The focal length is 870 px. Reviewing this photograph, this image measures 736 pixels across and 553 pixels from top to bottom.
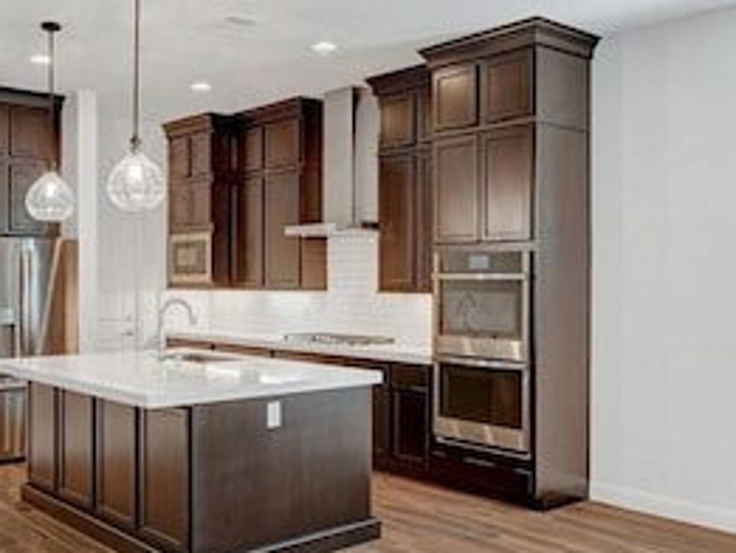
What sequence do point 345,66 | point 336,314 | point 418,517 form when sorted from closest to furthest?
point 418,517 < point 345,66 < point 336,314

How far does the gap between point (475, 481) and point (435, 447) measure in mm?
371

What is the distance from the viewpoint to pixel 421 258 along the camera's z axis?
6340mm

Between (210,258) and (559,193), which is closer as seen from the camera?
(559,193)

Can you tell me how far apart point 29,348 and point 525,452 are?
3750 millimetres

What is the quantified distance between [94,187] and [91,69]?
41.3 inches

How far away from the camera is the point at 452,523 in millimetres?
5070

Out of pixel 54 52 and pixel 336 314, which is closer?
pixel 54 52

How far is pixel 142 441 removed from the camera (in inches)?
168

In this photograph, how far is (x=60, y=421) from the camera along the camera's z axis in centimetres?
496

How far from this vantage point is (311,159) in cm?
733

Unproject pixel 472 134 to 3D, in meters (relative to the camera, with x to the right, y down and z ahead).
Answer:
(0.64, -0.91, 5.66)

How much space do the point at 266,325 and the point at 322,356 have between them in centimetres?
193

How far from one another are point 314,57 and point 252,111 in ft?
6.36

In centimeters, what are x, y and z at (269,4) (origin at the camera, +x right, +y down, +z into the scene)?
(-56, -150, 476)

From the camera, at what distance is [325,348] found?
651cm

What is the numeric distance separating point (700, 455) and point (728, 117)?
193 centimetres

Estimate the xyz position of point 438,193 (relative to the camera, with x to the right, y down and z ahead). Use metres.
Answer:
(0.45, -0.55, 5.88)

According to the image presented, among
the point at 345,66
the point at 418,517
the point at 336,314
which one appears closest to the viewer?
the point at 418,517

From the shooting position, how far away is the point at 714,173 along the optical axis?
515cm

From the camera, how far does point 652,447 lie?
5.44m

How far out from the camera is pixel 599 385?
570 centimetres

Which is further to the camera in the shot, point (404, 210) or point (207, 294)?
point (207, 294)
